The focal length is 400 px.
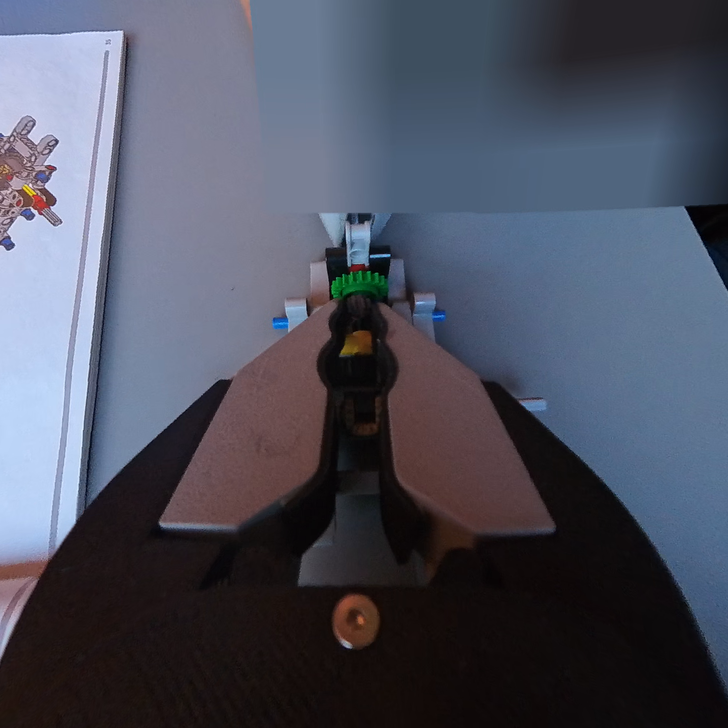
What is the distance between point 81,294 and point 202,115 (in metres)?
0.11

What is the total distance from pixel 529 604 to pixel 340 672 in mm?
25

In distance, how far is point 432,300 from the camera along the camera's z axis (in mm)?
157

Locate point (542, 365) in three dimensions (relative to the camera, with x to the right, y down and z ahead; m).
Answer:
(0.077, 0.000, 0.174)

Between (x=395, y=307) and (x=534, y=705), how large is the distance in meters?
0.13

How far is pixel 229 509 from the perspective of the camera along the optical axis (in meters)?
0.07

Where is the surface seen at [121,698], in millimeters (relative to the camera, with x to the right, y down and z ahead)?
(-27, 36, 46)

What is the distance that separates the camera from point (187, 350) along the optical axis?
0.546 ft

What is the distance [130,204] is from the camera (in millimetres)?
183

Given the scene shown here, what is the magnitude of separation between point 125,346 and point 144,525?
124 millimetres

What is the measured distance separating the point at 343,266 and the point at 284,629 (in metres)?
0.12

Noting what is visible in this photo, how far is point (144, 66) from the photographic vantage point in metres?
0.20

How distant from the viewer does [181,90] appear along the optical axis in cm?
20.0

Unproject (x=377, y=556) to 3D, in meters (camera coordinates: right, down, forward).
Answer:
(0.005, 0.070, 0.151)

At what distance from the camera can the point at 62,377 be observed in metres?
0.16

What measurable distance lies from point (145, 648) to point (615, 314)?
202 millimetres

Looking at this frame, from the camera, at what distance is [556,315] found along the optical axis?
0.18 metres

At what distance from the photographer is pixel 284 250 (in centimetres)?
18.1
